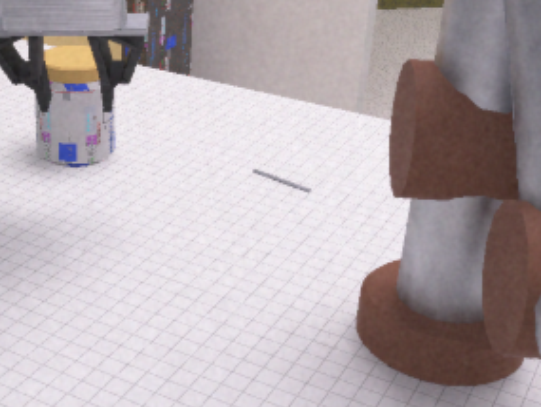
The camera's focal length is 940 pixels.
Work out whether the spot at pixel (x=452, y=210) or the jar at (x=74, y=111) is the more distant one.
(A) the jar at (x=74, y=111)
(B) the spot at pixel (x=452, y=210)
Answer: (A) the jar at (x=74, y=111)
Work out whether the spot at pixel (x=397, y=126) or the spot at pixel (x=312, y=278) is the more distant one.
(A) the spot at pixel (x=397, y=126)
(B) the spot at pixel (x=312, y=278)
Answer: (B) the spot at pixel (x=312, y=278)
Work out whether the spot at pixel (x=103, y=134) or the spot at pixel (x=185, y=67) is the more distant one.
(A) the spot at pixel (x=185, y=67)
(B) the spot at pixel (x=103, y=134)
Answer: (A) the spot at pixel (x=185, y=67)
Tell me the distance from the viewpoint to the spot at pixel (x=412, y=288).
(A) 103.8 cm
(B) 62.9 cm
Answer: (B) 62.9 cm
